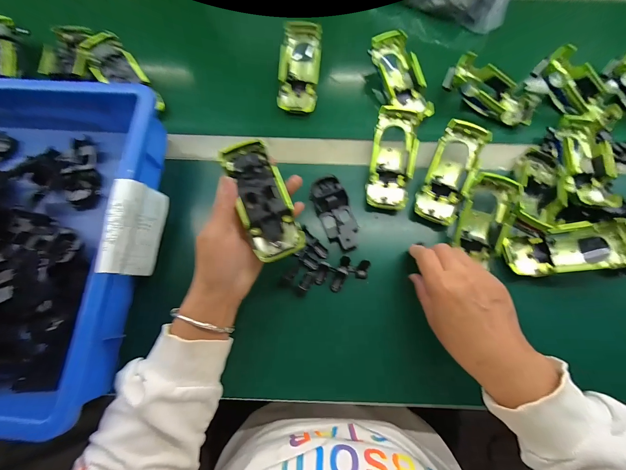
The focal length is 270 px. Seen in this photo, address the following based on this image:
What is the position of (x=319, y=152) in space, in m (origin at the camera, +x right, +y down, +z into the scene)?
(0.010, -0.121, 0.399)

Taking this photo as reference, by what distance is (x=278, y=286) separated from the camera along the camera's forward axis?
33.3 centimetres

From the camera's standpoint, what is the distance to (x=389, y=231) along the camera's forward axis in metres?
0.363

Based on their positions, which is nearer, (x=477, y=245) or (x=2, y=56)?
(x=477, y=245)

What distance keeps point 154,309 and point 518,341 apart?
0.395m

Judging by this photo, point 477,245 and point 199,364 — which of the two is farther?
point 477,245

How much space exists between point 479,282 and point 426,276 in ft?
0.154

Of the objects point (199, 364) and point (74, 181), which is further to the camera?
point (74, 181)

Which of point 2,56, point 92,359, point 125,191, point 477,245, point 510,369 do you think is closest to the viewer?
point 510,369

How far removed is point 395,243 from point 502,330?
150mm

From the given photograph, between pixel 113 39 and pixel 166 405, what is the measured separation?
0.511 meters

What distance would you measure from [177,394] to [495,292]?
1.025 feet

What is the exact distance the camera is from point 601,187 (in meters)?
0.352

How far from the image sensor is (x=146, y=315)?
12.98 inches

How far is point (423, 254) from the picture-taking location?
288 millimetres

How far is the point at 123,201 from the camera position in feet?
0.944

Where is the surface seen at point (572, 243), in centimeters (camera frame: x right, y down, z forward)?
(33.1, 1.0, 34.4)

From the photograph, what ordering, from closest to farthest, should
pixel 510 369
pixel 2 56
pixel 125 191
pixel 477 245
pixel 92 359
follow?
pixel 510 369 → pixel 92 359 → pixel 125 191 → pixel 477 245 → pixel 2 56

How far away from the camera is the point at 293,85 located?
0.419 metres

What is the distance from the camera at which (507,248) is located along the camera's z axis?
0.337 metres

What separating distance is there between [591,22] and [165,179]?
3.739 ft

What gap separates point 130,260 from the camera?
292 mm

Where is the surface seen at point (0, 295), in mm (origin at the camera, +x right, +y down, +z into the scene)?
(-344, 66, 296)
